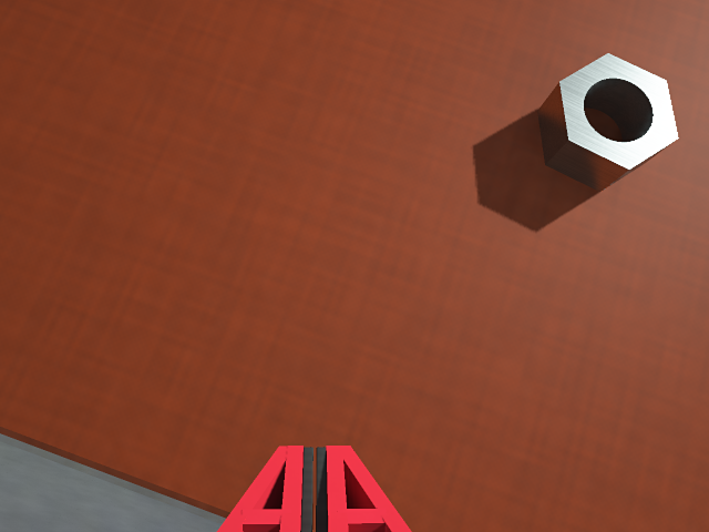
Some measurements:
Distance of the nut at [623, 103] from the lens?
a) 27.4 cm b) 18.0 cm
b
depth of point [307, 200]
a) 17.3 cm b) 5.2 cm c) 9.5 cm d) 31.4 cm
a
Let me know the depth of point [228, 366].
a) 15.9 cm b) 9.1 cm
a
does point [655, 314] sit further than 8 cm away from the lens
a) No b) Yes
b
